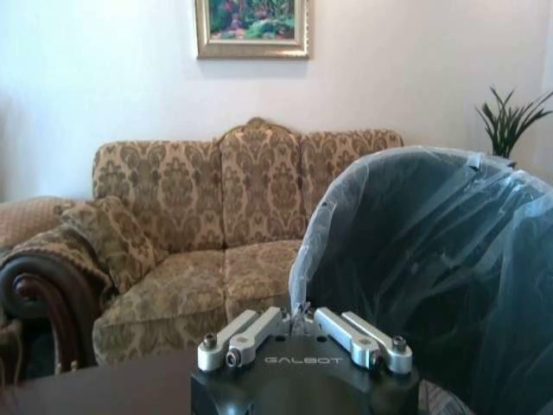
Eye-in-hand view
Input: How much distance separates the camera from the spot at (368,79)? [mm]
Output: 2237 mm from the camera.
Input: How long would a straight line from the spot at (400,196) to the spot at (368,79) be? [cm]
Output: Somewhere around 219.6 cm.
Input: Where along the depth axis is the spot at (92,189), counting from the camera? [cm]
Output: Maybe 167.3 cm.
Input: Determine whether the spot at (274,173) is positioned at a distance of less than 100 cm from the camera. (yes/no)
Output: no
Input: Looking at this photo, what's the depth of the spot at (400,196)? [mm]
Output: The camera is 267 mm from the spot at (400,196).
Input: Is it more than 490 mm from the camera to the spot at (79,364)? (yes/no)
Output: yes
